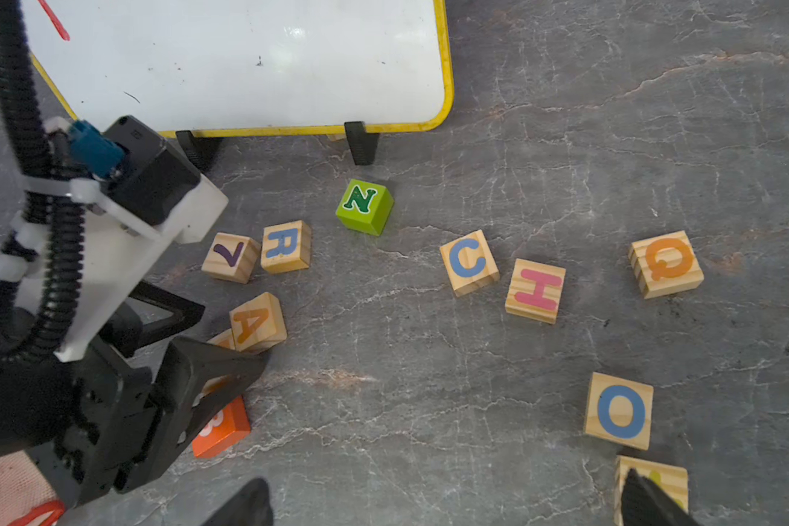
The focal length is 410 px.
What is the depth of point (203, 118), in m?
0.321
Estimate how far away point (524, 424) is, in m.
0.227
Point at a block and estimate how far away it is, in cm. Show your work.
Position in the image: (665, 263)
Edge pixels: (636, 272), (695, 257)
Apparent size = sqrt((695 - 636)^2 + (272 - 257)^2) = 61 px
Physical size ≈ 3.3 cm
Distance from the camera = focal length * physical size / apparent size = 410 * 3.3 / 61 = 22.2 cm
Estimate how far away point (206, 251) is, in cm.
31.4
